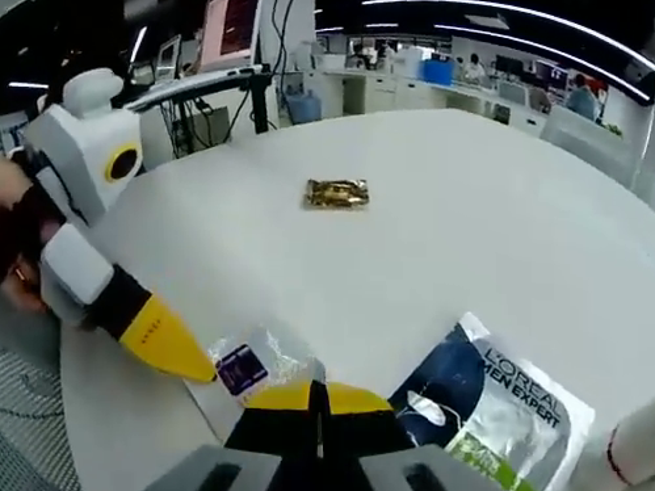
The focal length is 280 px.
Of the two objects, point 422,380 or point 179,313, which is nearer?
point 422,380

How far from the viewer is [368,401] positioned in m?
0.084

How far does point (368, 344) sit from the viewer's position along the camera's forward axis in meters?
0.142

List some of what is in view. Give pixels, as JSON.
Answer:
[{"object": "clear sachet", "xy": [247, 364]}]

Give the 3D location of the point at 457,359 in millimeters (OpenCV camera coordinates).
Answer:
(70, 60, 128)

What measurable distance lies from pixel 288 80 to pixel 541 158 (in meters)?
3.547

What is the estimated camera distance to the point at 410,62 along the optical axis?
2233 mm

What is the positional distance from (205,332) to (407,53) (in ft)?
9.878

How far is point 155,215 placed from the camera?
0.261 metres

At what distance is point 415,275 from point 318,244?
0.251ft

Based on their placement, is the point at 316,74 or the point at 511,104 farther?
the point at 316,74

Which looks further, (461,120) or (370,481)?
(461,120)

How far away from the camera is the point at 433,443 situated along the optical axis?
9.2 centimetres

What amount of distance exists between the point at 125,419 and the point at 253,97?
0.672 metres

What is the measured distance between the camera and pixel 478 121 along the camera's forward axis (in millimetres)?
697

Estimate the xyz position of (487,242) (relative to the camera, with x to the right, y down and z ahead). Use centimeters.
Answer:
(14.0, -0.4, 21.3)

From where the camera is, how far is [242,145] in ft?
1.441

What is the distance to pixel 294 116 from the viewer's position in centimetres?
316.6
